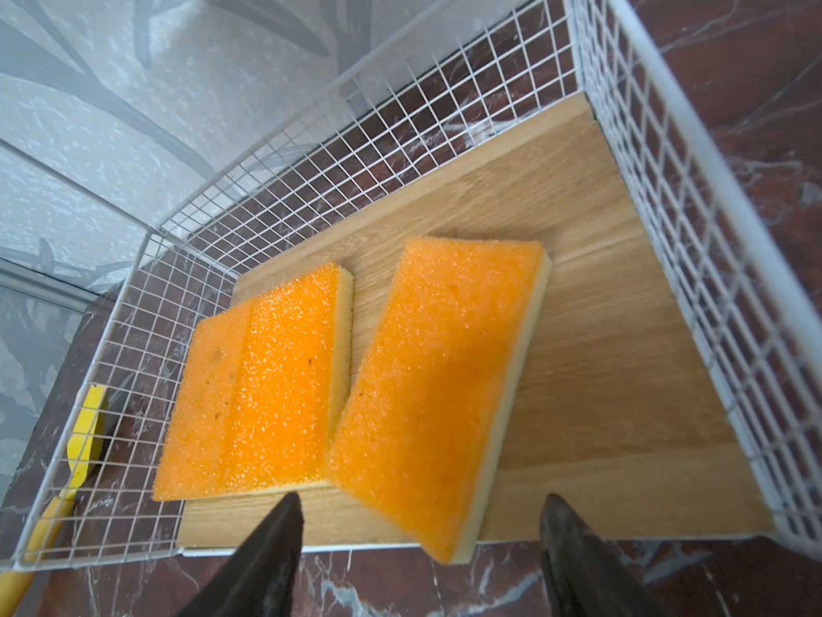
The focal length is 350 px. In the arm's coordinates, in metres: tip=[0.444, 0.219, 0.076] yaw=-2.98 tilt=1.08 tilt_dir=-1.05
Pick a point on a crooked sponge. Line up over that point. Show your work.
Crooked sponge: pixel (444, 384)
Spot straight below the gripper: (470, 510)
Offset right in the picture ≈ -0.006 m
Offset up in the picture ≈ 0.043 m
Picture right, in the arm's axes = (cos(yaw), sin(yaw)) = (cos(-2.98), sin(-2.98)) = (-0.987, -0.161)
Picture up, in the arm's axes = (-sin(yaw), cos(yaw)) = (0.161, -0.987)
Move = offset right × picture right + offset up × picture up = -0.006 × (-0.987, -0.161) + 0.043 × (0.161, -0.987) = (0.013, -0.041) m
Target = tip + move = (0.444, 0.219) + (0.013, -0.041) = (0.457, 0.178) m
Length of the move = √(0.013² + (-0.041)²) = 0.043 m
Lined up before moving (within 0.02 m)? 0.043 ≥ 0.02, so no
